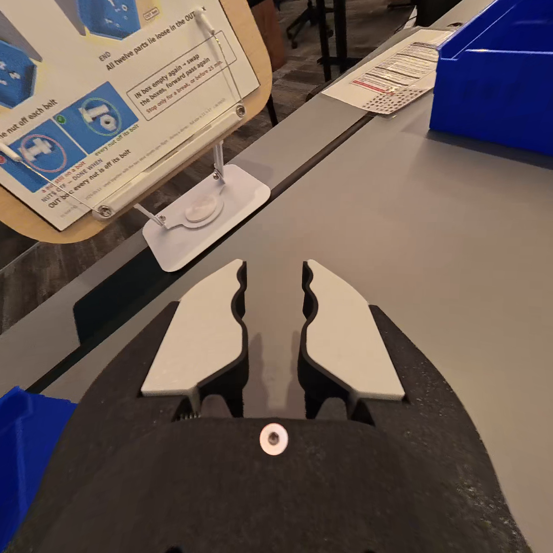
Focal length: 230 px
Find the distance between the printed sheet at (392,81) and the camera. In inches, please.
18.3
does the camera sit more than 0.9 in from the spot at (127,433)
Yep
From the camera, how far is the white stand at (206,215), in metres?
0.402
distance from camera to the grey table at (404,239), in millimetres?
287
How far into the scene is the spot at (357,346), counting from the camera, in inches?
3.0
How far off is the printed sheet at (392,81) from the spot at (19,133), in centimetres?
59.0
